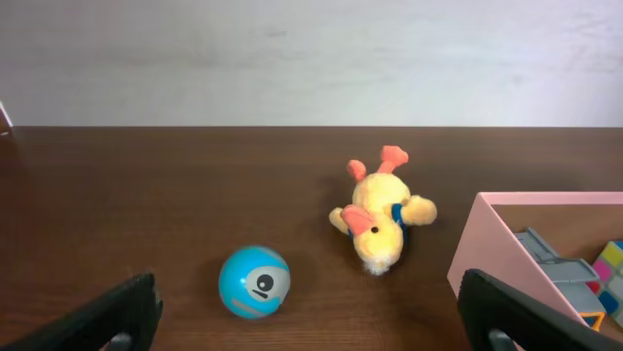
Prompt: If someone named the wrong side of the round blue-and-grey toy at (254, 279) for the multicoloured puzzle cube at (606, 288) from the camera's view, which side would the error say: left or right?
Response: Left

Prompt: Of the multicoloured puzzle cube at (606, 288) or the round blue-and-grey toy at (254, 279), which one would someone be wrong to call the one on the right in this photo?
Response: The round blue-and-grey toy

